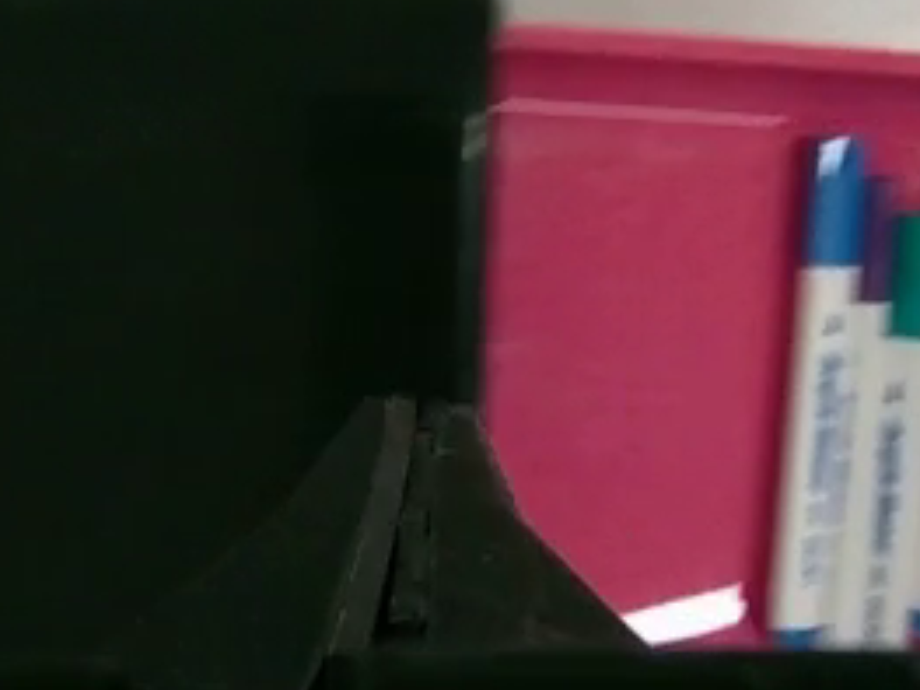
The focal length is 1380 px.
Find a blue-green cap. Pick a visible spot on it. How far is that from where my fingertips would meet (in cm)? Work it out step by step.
Where the fingertips would meet: at (409, 431), depth ≈ 14.9 cm
Blue-green cap: at (914, 320), depth ≈ 32.4 cm
Ahead = object depth - fingertip depth = 32.4 - 14.9 = 17.5 cm
Right of the fingertips ≈ 11.2 cm
Down from the fingertips ≈ -0.4 cm
Distance = sqrt(ahead^2 + right^2 + down^2) = sqrt(17.5^2 + 11.2^2 + (-0.4)^2) = 20.8 cm
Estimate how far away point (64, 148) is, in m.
0.26
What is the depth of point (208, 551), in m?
0.27
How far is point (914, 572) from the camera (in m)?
0.33
